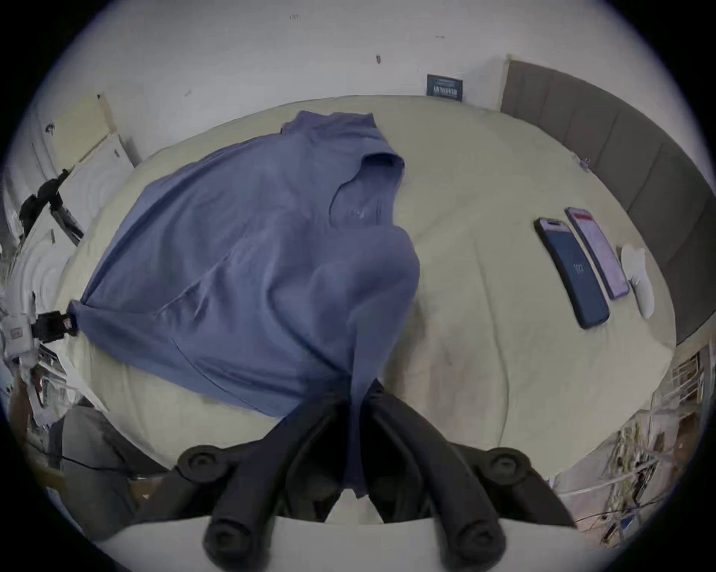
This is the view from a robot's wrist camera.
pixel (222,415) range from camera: 13 centimeters
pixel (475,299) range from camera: 16 centimeters
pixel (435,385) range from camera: 13 centimeters
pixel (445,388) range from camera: 13 centimeters
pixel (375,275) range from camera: 16 centimeters
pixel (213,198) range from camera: 24 centimeters
